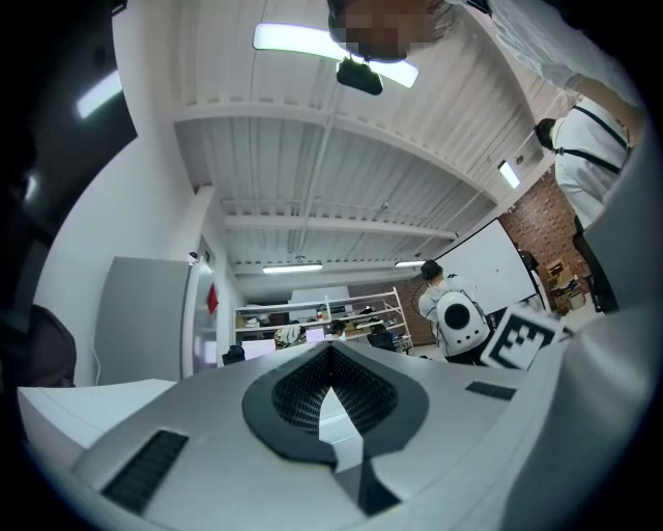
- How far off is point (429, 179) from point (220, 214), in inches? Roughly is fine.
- 127 inches.
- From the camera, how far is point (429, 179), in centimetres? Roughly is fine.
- 215 centimetres.
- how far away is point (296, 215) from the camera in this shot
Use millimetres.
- 2444 millimetres.
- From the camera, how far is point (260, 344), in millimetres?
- 2442 millimetres.
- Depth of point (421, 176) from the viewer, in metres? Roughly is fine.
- 2.08 metres.
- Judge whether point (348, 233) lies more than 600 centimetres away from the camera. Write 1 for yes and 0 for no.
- 0
